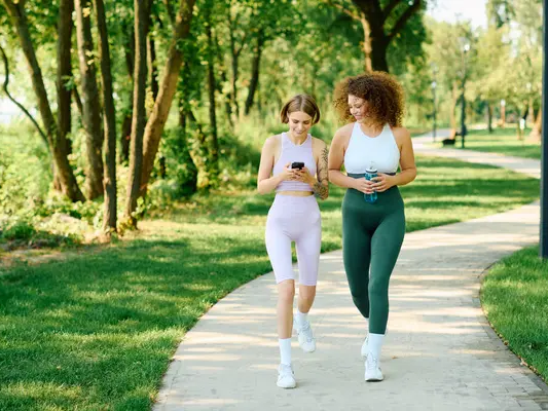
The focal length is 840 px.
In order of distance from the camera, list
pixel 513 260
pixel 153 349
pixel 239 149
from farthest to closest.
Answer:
pixel 239 149 → pixel 513 260 → pixel 153 349

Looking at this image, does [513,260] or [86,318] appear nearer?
[86,318]

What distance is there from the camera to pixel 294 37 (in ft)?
111

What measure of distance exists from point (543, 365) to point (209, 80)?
18.1 meters

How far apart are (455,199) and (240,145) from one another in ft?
28.7

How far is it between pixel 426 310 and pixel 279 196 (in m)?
2.72

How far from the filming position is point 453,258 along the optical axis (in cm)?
1067

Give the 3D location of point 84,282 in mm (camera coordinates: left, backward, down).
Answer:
(2113, -9323, 856)

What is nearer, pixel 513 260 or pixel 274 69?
pixel 513 260

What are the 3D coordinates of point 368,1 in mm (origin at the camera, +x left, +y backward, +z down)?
(-2805, -24870, -6053)

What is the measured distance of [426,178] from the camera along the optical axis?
83.7ft

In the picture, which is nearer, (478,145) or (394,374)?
(394,374)

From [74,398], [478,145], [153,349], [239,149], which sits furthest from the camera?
[478,145]

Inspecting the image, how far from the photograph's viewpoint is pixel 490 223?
1426 cm

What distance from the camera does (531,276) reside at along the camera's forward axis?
9032 mm

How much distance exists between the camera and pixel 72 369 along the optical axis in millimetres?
5883

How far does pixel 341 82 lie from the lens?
5816mm

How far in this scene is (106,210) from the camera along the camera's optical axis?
43.4 ft

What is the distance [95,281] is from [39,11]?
11405mm

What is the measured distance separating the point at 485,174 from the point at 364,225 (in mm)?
21339

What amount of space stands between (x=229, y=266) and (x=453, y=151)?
34430 mm

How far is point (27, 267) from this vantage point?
10372 millimetres

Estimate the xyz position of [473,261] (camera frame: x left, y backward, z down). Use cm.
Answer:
(-248, -1043, 70)
